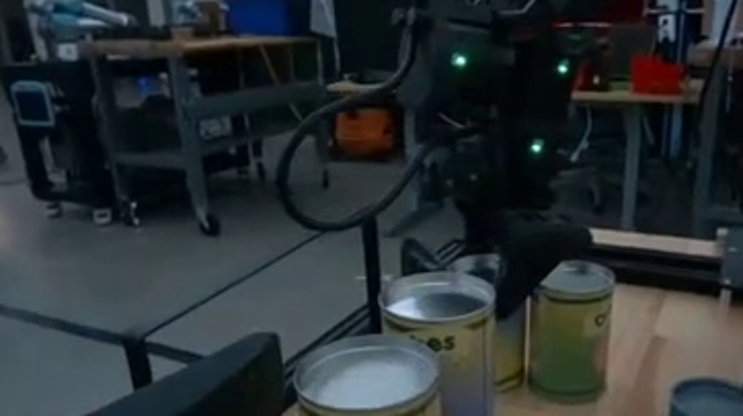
side offset from the jaws to the yellowish-green can near (573, 296)	6.7 cm to the right
remaining stroke from the gripper tips to the yellowish-green can near (573, 296)	37.3 cm
